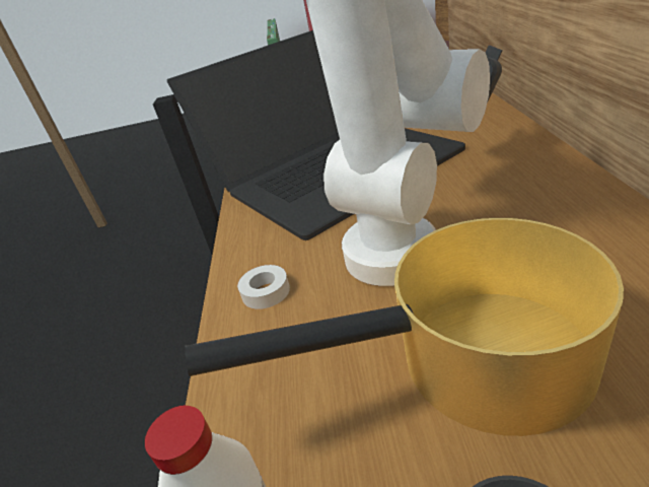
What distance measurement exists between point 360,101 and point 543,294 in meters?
0.258

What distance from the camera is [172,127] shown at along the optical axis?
1811mm

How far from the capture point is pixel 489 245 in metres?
0.456

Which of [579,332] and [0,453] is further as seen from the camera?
[0,453]

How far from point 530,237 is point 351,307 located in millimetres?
198

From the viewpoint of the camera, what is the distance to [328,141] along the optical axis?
2.926 ft

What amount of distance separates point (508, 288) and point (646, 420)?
0.533 feet

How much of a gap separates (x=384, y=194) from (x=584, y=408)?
0.252m

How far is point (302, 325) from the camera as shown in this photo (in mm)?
348

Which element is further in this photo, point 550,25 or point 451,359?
point 550,25

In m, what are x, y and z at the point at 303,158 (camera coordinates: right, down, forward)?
(-0.038, -0.155, 0.851)

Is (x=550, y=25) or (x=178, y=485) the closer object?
(x=178, y=485)

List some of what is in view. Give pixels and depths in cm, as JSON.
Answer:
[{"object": "pot", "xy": [483, 307], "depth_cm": 47.4}, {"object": "laptop", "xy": [275, 131], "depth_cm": 84.9}]

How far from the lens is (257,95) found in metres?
0.844

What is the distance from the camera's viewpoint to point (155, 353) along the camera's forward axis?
182.8 centimetres

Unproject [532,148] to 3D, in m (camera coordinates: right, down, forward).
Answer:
(0.335, -0.152, 0.746)

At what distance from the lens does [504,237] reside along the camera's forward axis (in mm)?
447

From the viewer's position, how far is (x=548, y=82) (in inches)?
38.58
